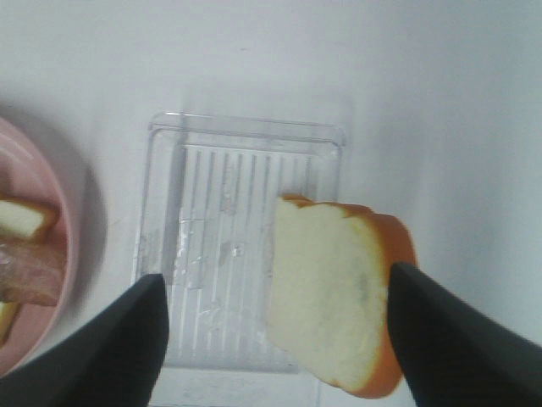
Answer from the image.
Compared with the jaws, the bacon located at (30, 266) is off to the left.
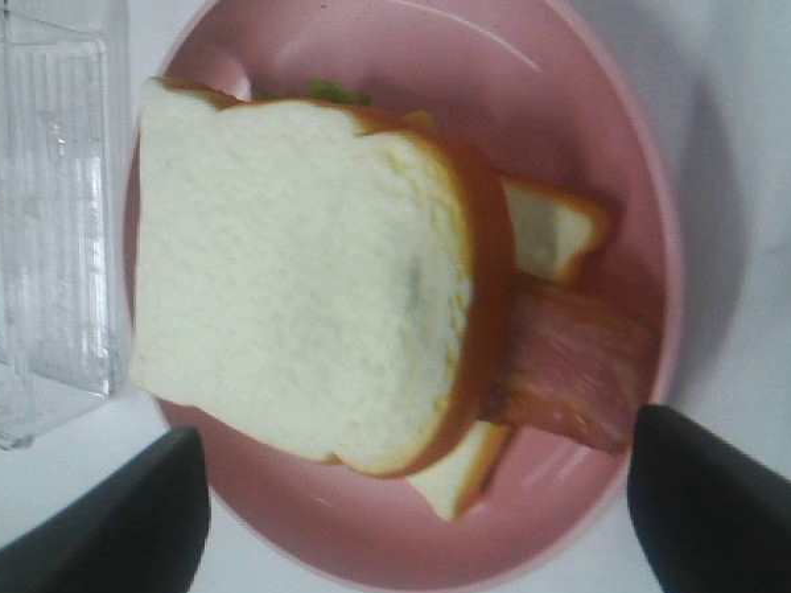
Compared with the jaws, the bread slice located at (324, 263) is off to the left.
